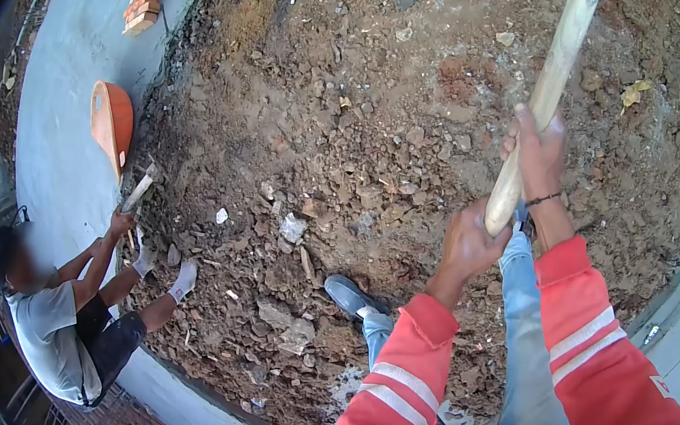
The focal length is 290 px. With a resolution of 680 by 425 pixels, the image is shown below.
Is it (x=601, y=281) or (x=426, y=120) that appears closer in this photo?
(x=601, y=281)

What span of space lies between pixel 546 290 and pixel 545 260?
0.037m

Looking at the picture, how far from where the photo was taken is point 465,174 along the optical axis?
830 mm

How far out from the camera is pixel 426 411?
0.268 metres

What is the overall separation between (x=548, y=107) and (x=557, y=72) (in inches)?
1.94

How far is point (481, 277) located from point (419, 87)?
0.698 meters

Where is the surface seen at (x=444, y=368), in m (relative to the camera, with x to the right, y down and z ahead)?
(0.123, 0.194, 0.303)

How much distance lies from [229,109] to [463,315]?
3.860ft

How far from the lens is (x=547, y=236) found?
0.271m

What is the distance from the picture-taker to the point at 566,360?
8.74 inches

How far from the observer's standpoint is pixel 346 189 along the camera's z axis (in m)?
0.901

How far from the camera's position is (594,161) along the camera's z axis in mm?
692

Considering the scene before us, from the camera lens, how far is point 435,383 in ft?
0.949

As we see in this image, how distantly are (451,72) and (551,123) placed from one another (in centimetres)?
57.8

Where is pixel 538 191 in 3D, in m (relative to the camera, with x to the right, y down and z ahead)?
(0.224, -0.027, 0.272)

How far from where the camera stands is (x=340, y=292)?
103.0 centimetres

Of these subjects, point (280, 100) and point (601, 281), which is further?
point (280, 100)

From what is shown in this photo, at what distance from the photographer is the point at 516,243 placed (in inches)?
26.74

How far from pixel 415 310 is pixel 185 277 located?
1.196 m

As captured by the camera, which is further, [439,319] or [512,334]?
[512,334]

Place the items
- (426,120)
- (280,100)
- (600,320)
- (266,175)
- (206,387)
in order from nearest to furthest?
(600,320)
(426,120)
(280,100)
(266,175)
(206,387)

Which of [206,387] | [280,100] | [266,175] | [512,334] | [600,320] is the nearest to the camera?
[600,320]

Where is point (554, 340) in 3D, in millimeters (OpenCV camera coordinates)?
(250, 154, 249)
